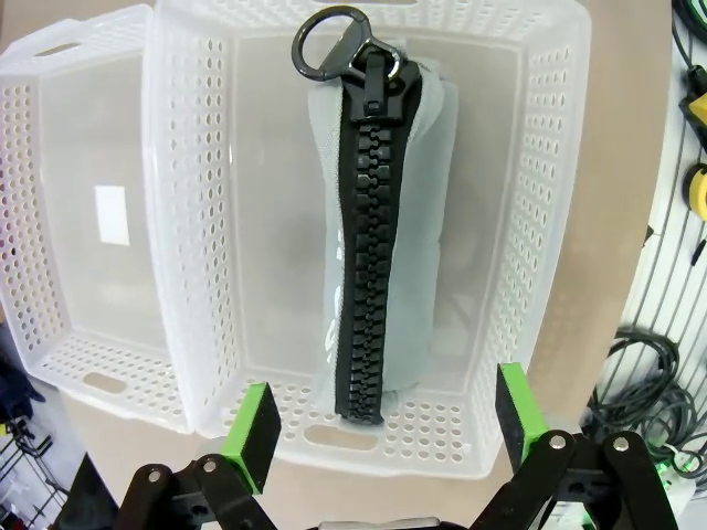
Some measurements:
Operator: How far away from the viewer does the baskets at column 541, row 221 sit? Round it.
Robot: 19 cm
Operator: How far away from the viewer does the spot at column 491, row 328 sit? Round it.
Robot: 27 cm
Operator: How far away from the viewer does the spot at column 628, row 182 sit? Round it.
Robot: 23 cm
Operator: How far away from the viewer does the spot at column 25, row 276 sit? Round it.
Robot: 29 cm
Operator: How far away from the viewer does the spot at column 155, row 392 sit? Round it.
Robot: 30 cm
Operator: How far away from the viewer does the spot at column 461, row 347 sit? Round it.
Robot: 29 cm
